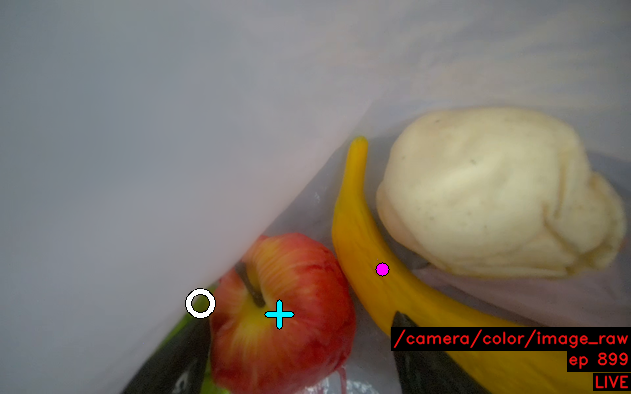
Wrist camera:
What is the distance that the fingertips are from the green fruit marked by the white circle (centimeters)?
10.6
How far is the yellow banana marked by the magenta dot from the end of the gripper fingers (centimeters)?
4.8
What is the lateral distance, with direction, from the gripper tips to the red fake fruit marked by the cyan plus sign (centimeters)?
left 0.8
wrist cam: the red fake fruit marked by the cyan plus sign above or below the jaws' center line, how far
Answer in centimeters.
up 1.1
